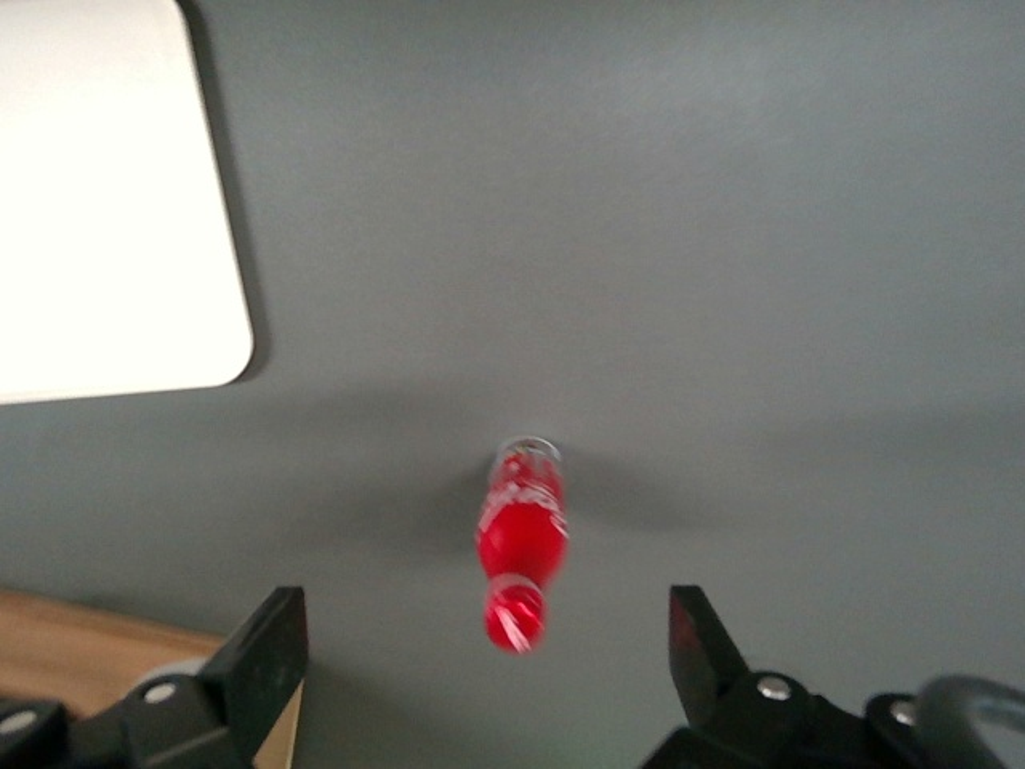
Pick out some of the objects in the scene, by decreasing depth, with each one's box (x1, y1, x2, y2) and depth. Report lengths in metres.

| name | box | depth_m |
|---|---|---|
| white rectangular board | [0, 0, 253, 404] | 0.411 |
| red soda bottle | [477, 437, 567, 654] | 0.318 |

